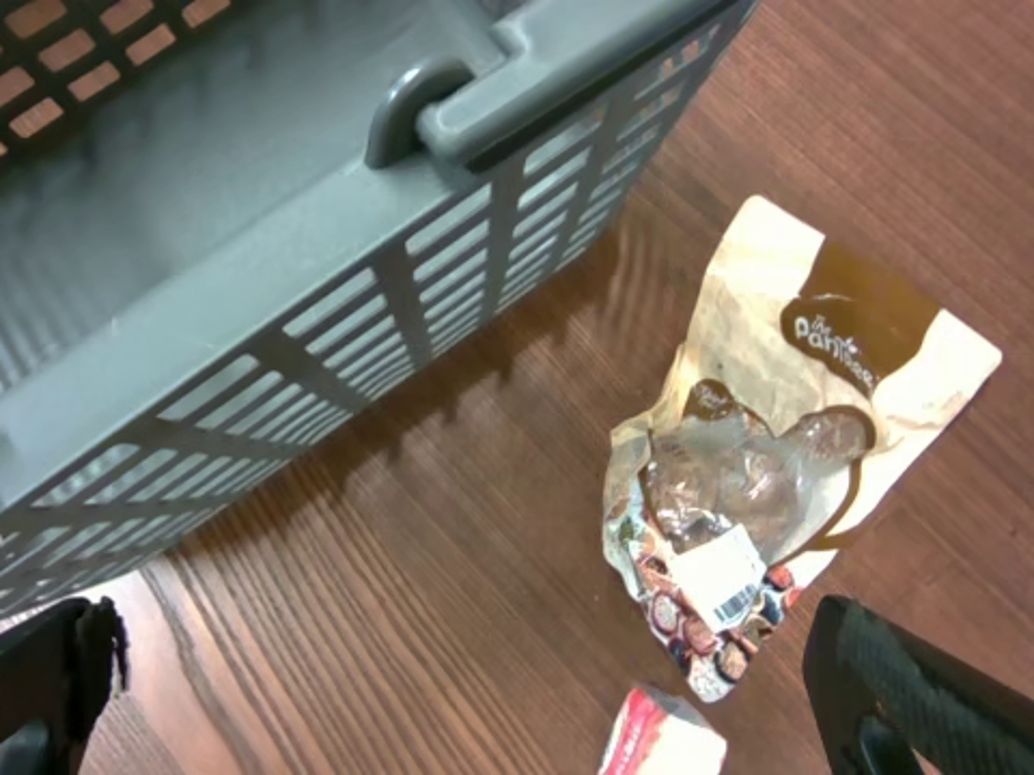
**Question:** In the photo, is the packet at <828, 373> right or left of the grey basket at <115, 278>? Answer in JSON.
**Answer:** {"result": "right"}

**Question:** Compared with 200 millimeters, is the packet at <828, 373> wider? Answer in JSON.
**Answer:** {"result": false}

